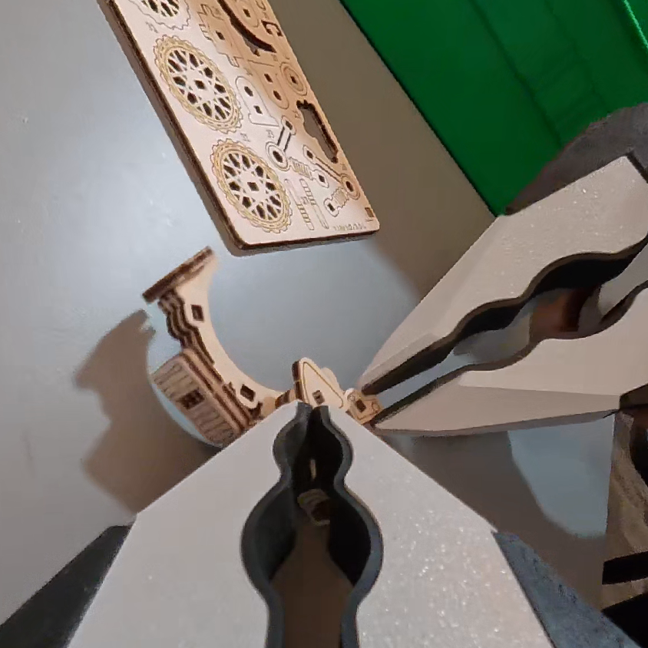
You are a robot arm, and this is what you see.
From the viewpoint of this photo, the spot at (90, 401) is 14.2 cm away.
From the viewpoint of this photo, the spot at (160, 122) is 21.1 cm away.
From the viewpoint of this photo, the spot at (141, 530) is 9.0 cm away.
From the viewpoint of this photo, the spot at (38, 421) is 13.1 cm away.
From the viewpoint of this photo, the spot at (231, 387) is 14.5 cm away.
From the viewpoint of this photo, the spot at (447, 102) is 37.1 cm away.
